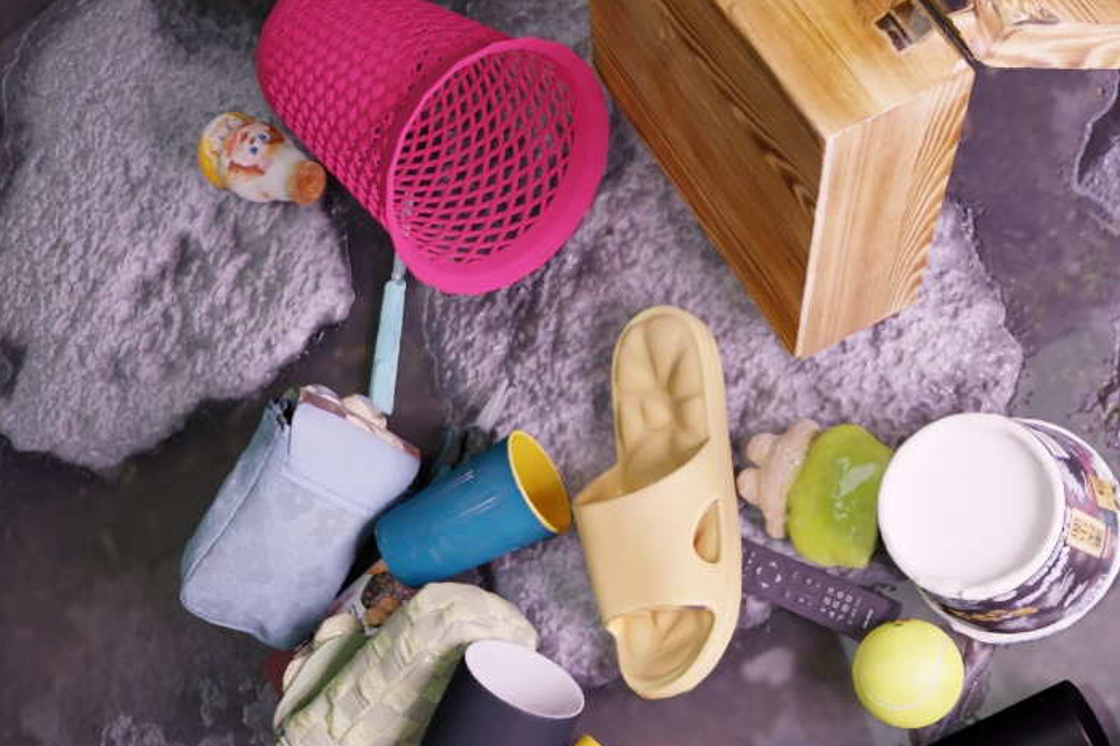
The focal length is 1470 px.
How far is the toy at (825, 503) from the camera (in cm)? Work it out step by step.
Edge pixels: (737, 486), (879, 486)
Real span ≈ 9.1 cm
Apparent span = 879 − 737 = 142 px
Depth = focal length × real span / apparent span = 1470 × 9.1 / 142 = 94.2 cm
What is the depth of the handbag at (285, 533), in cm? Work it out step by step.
Edge pixels: (343, 404), (204, 621)
Real span ≈ 18.9 cm
Apparent span = √((343 − 204)² + (621 − 404)²) = 258 px
Depth = focal length × real span / apparent span = 1470 × 18.9 / 258 = 107.7 cm
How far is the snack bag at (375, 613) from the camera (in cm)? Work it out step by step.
Edge pixels: (270, 685), (393, 577)
Real span ≈ 12.3 cm
Apparent span = √((393 − 270)² + (685 − 577)²) = 164 px
Depth = focal length × real span / apparent span = 1470 × 12.3 / 164 = 110.2 cm
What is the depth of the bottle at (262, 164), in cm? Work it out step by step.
Edge pixels: (200, 136), (324, 191)
Real span ≈ 10.9 cm
Apparent span = √((324 − 200)² + (191 − 136)²) = 136 px
Depth = focal length × real span / apparent span = 1470 × 10.9 / 136 = 117.8 cm
